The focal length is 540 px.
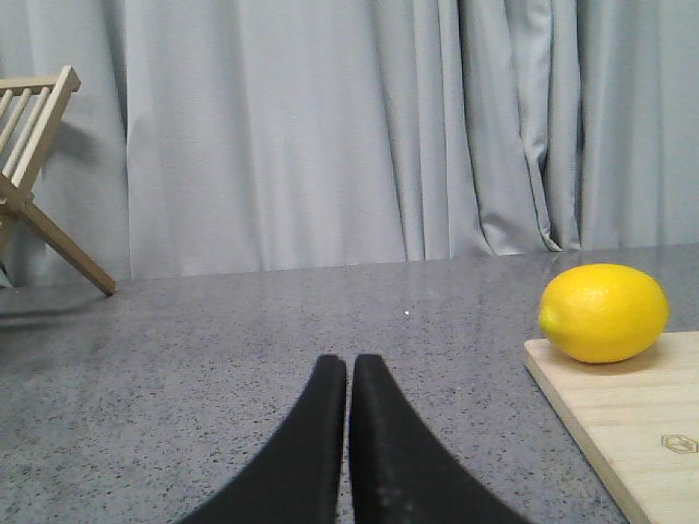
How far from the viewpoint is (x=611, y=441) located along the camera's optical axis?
27.7 cm

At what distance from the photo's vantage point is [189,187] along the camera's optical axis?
0.712 meters

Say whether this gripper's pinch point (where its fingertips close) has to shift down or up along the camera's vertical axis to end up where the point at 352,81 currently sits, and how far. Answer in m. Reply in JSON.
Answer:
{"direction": "up", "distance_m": 0.233}

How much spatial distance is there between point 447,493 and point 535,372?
332 mm

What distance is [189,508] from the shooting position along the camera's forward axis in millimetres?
280

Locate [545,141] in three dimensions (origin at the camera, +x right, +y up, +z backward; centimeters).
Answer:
(24.5, 12.4, -67.9)

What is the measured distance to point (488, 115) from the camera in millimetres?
680

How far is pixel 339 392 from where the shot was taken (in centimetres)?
9.5

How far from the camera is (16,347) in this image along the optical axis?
52.2 cm

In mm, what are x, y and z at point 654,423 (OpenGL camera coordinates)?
(163, -98, -291)

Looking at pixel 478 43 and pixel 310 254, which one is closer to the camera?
pixel 478 43

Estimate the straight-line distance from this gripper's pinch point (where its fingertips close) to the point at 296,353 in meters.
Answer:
0.352

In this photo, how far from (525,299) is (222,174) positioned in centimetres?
41.0

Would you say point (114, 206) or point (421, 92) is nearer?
point (421, 92)

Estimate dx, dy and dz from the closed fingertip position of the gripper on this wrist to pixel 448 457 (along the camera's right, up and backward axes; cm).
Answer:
(1.4, 0.2, 4.0)

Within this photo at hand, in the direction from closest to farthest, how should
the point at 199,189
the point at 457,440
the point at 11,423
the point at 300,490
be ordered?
the point at 300,490 → the point at 457,440 → the point at 11,423 → the point at 199,189

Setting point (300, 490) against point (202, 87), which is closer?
point (300, 490)

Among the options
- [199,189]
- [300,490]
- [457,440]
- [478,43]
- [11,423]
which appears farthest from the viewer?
[199,189]

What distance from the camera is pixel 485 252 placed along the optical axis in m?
0.733

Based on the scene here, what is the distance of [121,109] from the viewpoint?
0.708 meters

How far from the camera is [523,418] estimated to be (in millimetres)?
337

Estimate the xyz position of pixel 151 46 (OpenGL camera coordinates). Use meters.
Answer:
(-0.245, 0.238, -0.669)

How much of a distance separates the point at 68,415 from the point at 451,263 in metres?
0.466

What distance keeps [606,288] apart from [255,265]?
498mm

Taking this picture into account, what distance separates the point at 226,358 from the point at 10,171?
1.009 feet

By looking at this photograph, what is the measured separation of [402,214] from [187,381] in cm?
39.6

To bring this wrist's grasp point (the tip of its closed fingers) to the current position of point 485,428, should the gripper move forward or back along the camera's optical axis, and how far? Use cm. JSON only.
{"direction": "forward", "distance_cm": 21.3}
